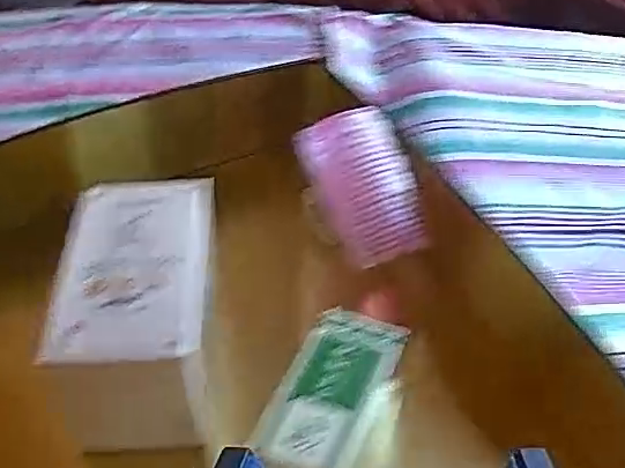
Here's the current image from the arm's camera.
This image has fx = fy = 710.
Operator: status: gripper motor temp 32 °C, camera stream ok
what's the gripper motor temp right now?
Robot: The gripper motor is at 32 °C.
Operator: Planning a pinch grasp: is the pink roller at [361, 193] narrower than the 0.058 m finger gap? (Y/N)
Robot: Y
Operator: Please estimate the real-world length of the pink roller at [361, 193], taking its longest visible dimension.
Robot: 0.064 m
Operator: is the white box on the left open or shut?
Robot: Shut
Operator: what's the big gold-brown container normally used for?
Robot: It's normally used for holding or carrying small items together.
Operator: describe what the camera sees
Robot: A blurry view of a white box, a green-and-white pack and a pink ridged cylinder in a shiny gold-brown tray on striped fabric.
